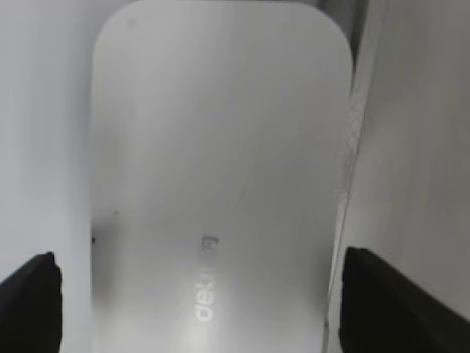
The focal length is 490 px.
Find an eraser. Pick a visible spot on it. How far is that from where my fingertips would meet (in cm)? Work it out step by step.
Where the fingertips would meet: at (199, 283), depth ~ 12.1 cm
Eraser: at (217, 230), depth ~ 12.0 cm
Ahead = object depth - fingertip depth = 12.0 - 12.1 = -0.1 cm
Right of the fingertips ~ 0.5 cm
Down from the fingertips ~ -1.3 cm
Distance = sqrt(ahead**2 + right**2 + down**2) = sqrt((-0.1)**2 + 0.5**2 + (-1.3)**2) = 1.4 cm
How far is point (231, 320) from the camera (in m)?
0.13
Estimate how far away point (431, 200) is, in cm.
15.5
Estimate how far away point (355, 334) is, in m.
0.11
